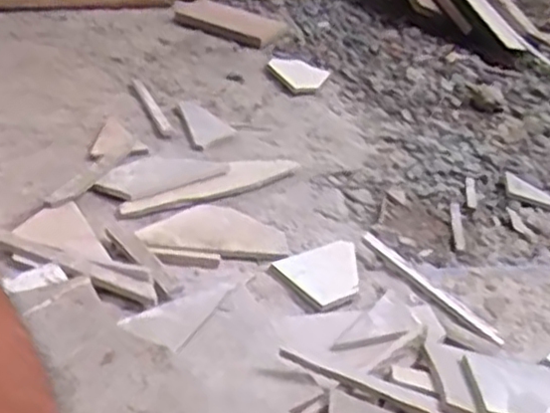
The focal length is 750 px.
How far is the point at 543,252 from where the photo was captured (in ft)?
3.15

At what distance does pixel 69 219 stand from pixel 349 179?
386 mm

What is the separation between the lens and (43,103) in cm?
109.4

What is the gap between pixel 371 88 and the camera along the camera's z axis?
4.299ft

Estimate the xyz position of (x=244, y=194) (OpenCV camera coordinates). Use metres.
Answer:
(-0.039, -0.015, 0.944)

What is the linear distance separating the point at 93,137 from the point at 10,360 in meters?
0.71

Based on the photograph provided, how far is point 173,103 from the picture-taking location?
1.13 metres

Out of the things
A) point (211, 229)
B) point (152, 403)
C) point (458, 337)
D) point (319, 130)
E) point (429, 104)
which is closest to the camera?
point (152, 403)

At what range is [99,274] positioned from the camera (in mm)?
735

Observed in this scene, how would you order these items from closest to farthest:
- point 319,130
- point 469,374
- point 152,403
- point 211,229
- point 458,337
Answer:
point 152,403 < point 469,374 < point 458,337 < point 211,229 < point 319,130

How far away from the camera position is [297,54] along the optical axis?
4.488 ft

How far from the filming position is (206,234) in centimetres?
85.4

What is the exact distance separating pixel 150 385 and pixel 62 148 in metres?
0.51

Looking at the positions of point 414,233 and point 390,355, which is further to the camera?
point 414,233

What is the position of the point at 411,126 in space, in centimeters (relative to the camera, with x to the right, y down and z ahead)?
(22.1, -12.9, 121.2)

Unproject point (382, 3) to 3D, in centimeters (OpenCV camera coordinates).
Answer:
(24.0, -45.3, 165.2)

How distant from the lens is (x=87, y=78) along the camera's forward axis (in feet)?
3.95

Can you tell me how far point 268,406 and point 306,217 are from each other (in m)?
0.35

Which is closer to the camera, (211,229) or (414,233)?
(211,229)

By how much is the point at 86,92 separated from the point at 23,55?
167mm

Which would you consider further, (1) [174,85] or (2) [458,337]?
(1) [174,85]

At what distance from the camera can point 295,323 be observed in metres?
0.73

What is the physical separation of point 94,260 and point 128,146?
0.27 m
